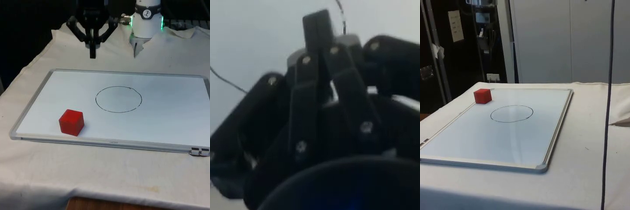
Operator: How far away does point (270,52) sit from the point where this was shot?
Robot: 47.9 cm
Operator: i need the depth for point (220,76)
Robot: 49.2 cm
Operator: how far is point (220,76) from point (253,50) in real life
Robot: 4.9 cm
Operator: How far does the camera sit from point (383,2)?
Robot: 45.6 cm
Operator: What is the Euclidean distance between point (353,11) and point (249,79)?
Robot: 13.2 cm
